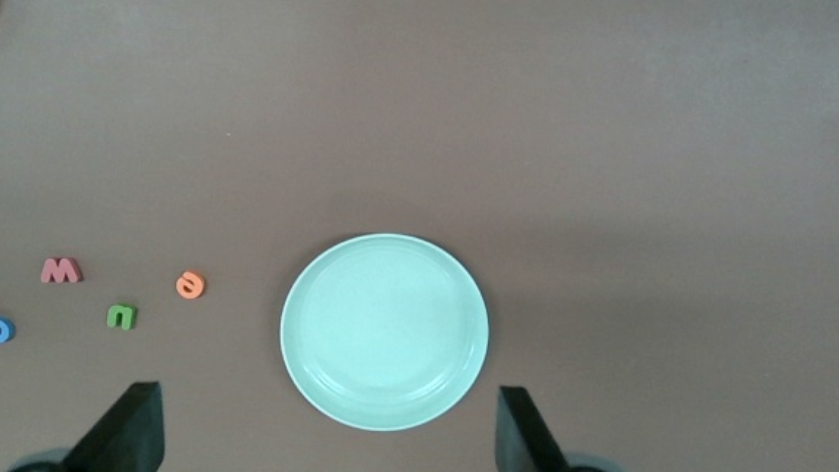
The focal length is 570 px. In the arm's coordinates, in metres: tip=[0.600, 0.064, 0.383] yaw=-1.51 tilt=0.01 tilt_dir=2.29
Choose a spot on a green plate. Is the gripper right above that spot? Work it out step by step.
Green plate: at (384, 333)
Spot straight below the gripper: (360, 204)
Offset right in the picture ~ 0.021 m
Offset up in the picture ~ -0.128 m
Picture right, in the arm's axes = (cos(yaw), sin(yaw)) = (cos(-1.51), sin(-1.51)) = (0.061, -0.998)
Picture up, in the arm's axes = (-sin(yaw), cos(yaw)) = (0.998, 0.061)
Move = offset right * picture right + offset up * picture up = 0.021 * (0.061, -0.998) + (-0.128) * (0.998, 0.061) = (-0.126, -0.029) m
Goal = tip + move = (0.600, 0.064) + (-0.126, -0.029) = (0.474, 0.035) m
Length of the move = sqrt((-0.126)**2 + (-0.029)**2) = 0.129 m
Lined up (within 0.02 m)? 0.129 >= 0.02, so no
